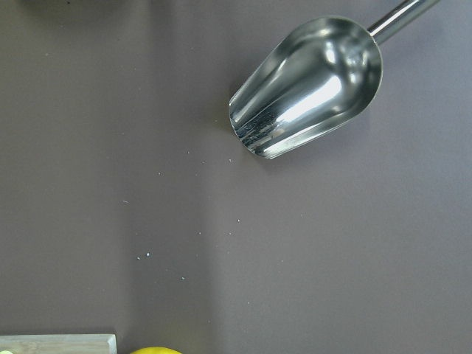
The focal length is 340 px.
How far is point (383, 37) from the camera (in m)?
0.327
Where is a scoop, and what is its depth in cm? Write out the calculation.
Location: (310, 84)
Endpoints: (296, 28), (370, 102)
Span in pixels = sqrt((370 - 296)**2 + (102 - 28)**2) = 105 px
Real span ~ 9.5 cm
Depth = focal length * real span / span in pixels = 340 * 9.5 / 105 = 30.8 cm
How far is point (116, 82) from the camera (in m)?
0.355
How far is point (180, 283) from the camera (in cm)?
35.9
